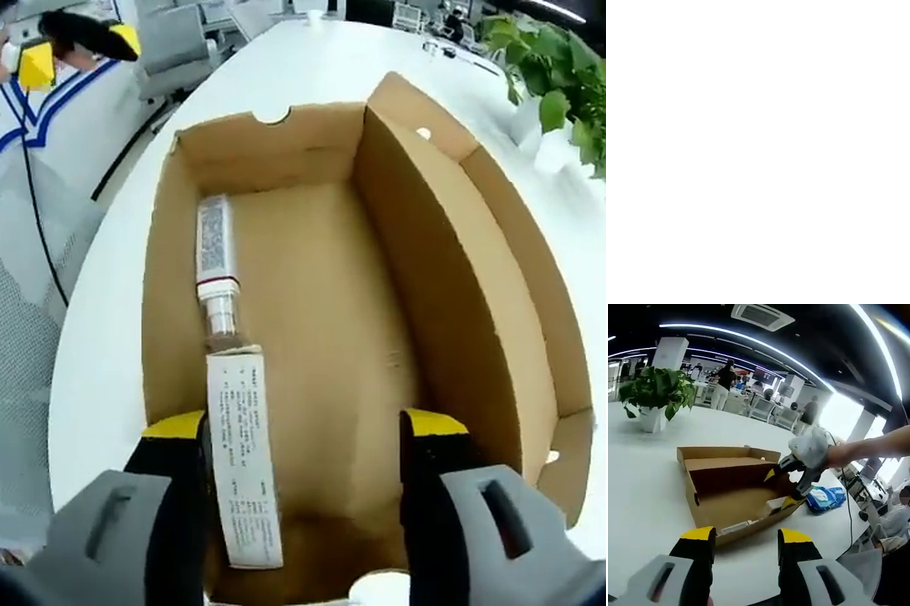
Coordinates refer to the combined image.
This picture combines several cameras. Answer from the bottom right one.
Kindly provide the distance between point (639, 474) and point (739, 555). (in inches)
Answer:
13.6 inches
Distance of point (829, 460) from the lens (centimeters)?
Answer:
28.2 centimeters
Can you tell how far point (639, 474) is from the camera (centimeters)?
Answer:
26.0 centimeters
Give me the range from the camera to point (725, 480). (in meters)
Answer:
0.334 meters
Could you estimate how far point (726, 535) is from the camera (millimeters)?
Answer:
188 millimeters
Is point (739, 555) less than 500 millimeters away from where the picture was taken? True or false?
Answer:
True
